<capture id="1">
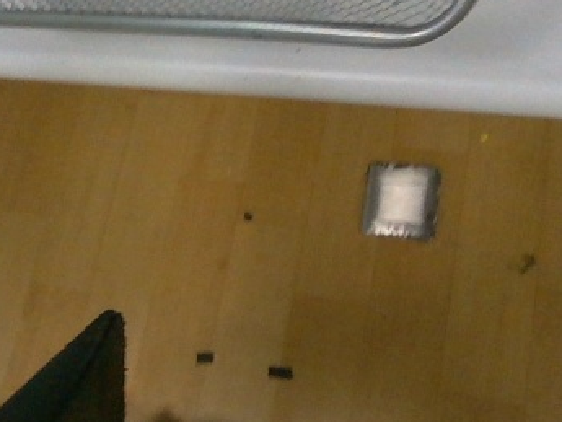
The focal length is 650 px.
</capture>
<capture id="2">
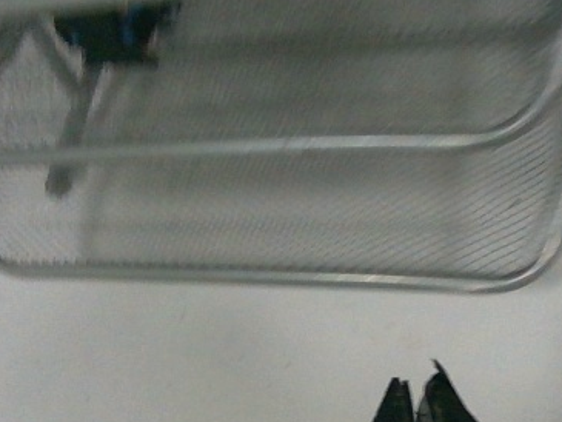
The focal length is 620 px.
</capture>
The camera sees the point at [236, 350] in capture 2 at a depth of 25.1 cm.
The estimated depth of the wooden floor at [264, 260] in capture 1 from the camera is 104.9 cm.
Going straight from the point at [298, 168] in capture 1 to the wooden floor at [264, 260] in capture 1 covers 15.8 cm.
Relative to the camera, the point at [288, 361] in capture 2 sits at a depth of 24.1 cm.
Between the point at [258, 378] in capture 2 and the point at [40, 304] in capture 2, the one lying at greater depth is the point at [40, 304] in capture 2.
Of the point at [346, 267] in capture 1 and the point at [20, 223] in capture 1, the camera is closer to the point at [346, 267] in capture 1.
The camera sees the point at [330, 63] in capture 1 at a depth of 28.8 cm.
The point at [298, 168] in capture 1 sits 106.2 cm from the camera.
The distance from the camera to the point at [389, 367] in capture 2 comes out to 22.6 cm.
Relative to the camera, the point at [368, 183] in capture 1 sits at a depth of 102.7 cm.
